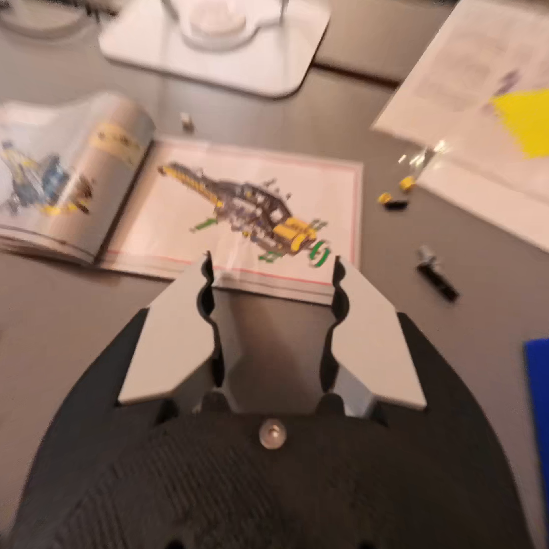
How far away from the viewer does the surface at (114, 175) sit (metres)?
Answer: 0.172 metres
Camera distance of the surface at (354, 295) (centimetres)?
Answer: 9.7 centimetres
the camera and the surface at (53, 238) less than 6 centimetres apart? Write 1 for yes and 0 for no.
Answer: 0
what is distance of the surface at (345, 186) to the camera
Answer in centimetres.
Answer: 19.1 centimetres
